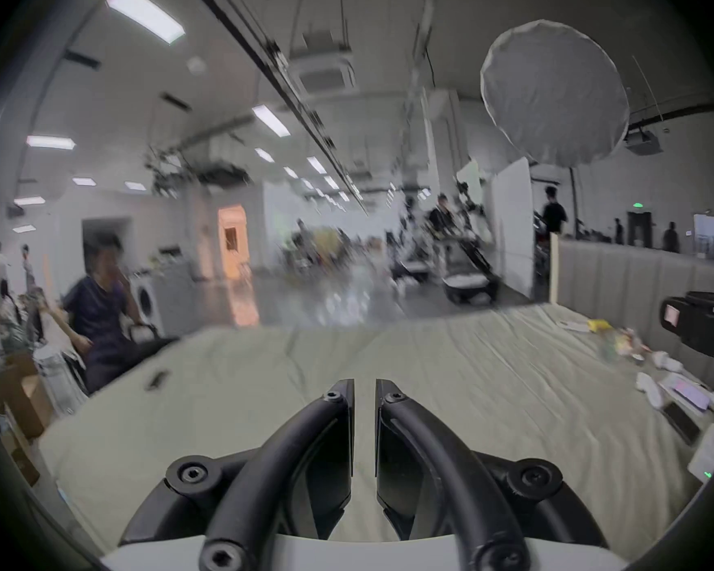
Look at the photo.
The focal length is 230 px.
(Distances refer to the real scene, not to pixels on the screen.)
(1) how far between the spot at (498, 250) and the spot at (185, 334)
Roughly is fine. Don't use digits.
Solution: Four hundred fifty-five centimetres
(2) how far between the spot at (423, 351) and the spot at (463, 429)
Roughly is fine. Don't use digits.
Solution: Thirty-eight centimetres
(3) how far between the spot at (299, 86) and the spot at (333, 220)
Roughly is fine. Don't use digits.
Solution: Four hundred seventy-two centimetres
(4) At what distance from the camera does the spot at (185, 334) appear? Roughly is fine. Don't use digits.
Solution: Two hundred thirteen centimetres
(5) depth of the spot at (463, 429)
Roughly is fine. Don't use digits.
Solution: Thirty-nine centimetres
